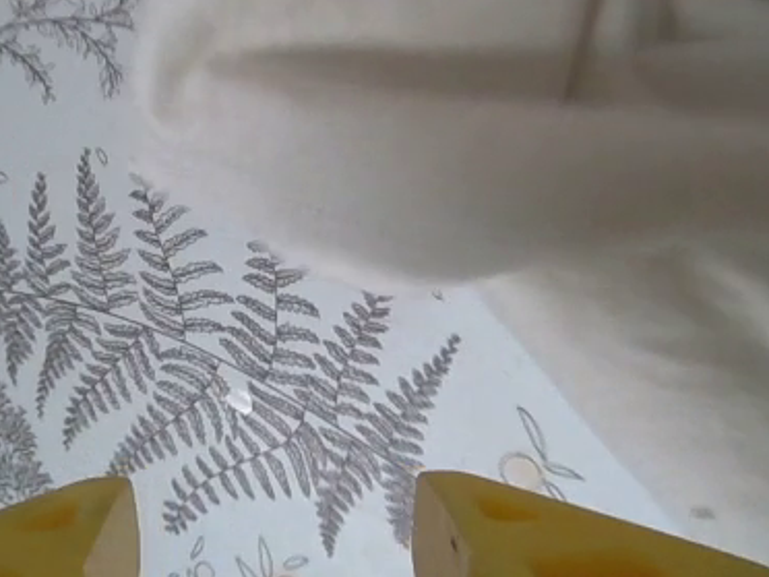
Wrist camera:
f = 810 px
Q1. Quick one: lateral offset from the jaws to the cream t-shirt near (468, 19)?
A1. 0.041 meters right

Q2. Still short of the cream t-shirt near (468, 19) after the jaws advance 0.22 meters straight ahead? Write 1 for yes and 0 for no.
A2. 0

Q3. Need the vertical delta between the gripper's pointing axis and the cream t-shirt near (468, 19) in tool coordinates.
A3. 0.036 meters up

